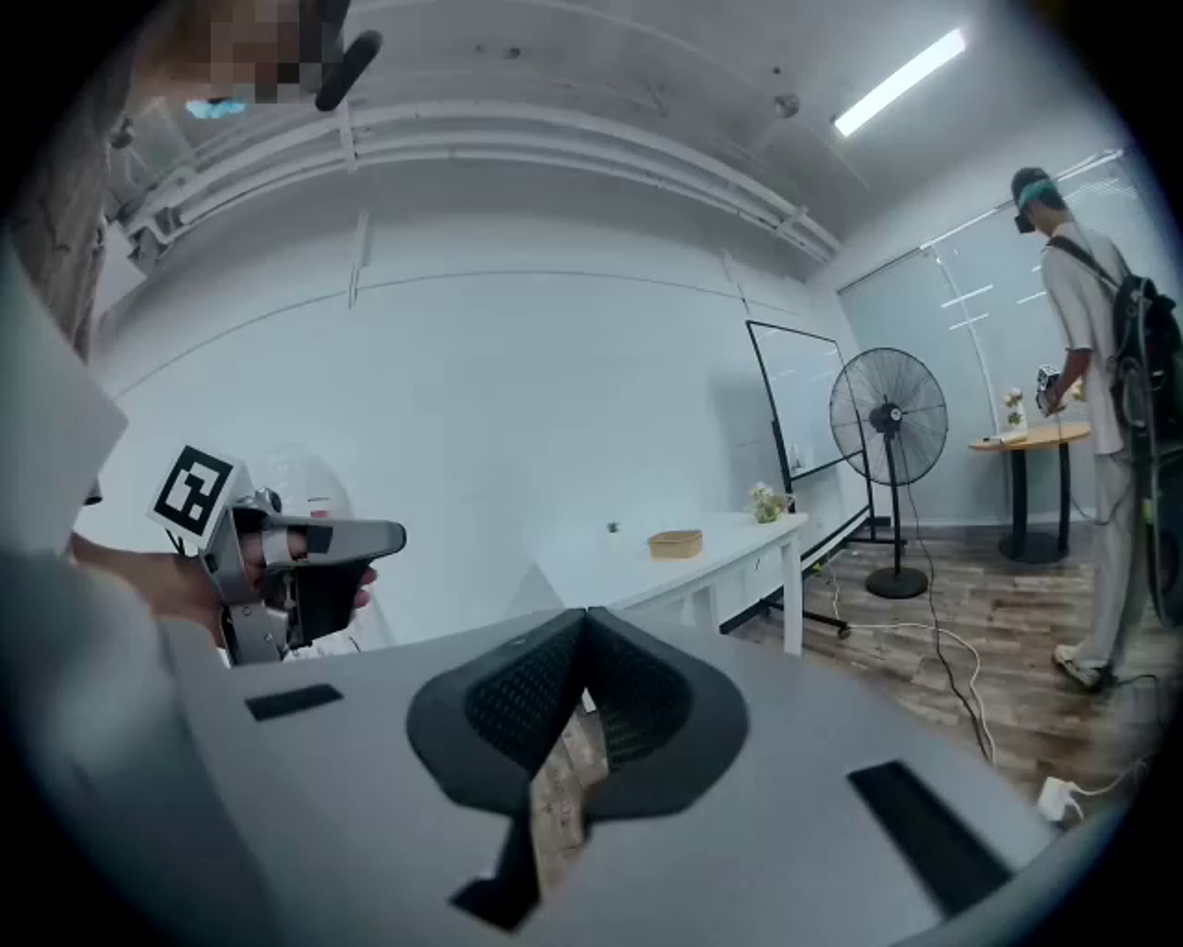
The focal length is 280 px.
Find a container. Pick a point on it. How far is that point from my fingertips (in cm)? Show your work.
Where the fingertips would meet: pixel (570, 596), depth ≈ 10.7 cm
Container: pixel (677, 542), depth ≈ 82.7 cm
Forward = object depth − fingertip depth = 82.7 − 10.7 = 72.0 cm
Right of the fingertips ≈ 28.5 cm
Down from the fingertips ≈ 19.0 cm
Distance = √(forward² + right² + down²) = √(72.0² + 28.5² + 19.0²) = 79.7 cm
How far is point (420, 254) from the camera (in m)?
1.171
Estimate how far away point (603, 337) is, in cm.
143.3
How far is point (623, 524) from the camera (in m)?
1.328
